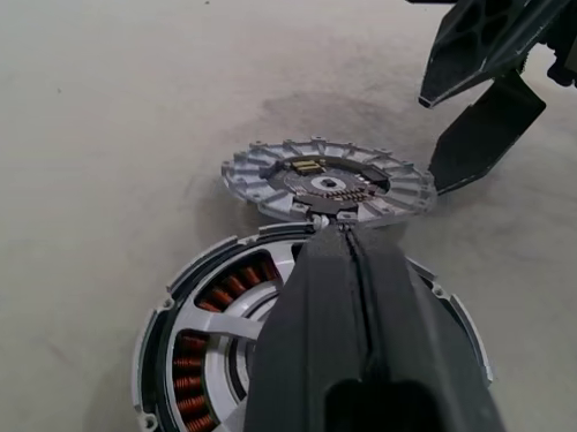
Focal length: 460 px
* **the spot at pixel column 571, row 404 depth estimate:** 136 millimeters.
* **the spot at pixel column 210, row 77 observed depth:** 276 millimeters.
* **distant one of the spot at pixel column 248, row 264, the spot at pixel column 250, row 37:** The spot at pixel column 250, row 37.
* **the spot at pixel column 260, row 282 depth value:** 131 millimeters.
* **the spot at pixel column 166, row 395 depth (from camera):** 113 millimeters.
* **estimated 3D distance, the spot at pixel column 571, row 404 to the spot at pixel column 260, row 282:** 102 millimeters.
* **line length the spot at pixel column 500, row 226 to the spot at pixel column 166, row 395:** 148 millimeters.
